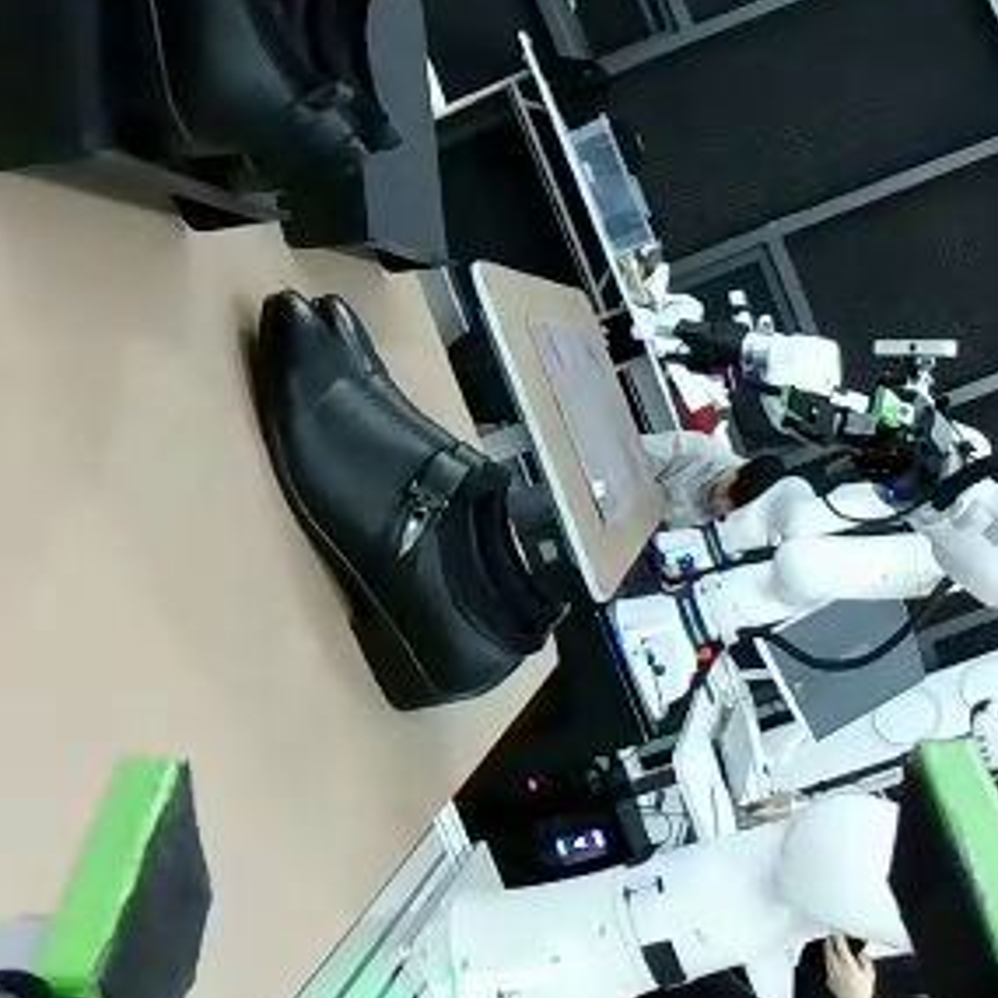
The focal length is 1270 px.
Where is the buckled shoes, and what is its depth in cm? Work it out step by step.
Pixel: (383, 509)
Edge pixels: (306, 303), (496, 682)
Size in the image = sqrt((496 - 306)^2 + (682 - 303)^2) = 424 px
Real size ≈ 25.7 cm
Depth = focal length * real size / size in the image = 1270 * 25.7 / 424 = 77.0 cm
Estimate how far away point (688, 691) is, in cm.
243.4
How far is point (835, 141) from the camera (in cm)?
490.4
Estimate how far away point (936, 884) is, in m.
0.124
